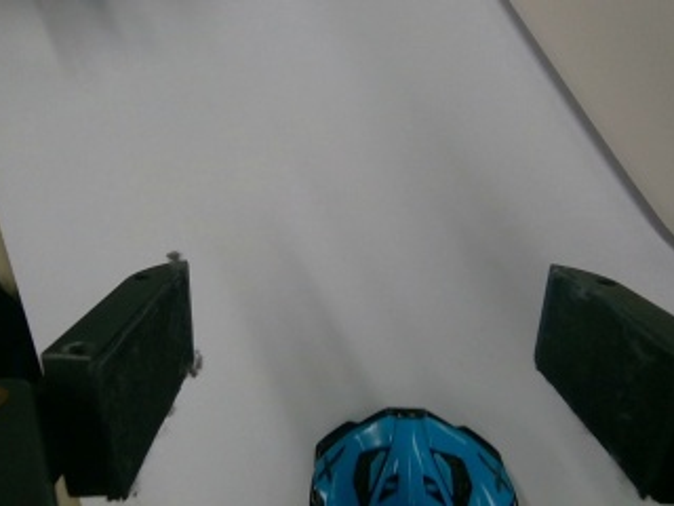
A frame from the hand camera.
**what is distance of the point at x=449, y=439 to the camera
(Unit: m) Digits only.**
0.158

**The point at x=472, y=87 or the point at x=386, y=336, which one's closer?**
point at x=386, y=336

**Checking: how far is the point at x=331, y=230 from my camera right now? (Unit: m) Digits only.**
0.210

**I need the actual distance from the point at x=386, y=336 to the point at x=449, y=439, not the on-screen one. (Unit: m) Digits only.**
0.048

**What's the distance from my viewpoint to the point at x=186, y=397? (Unit: m) Digits only.**
0.186

**Tell me if the point at x=243, y=247 is farther away than the point at x=329, y=26. (yes/no)**
no

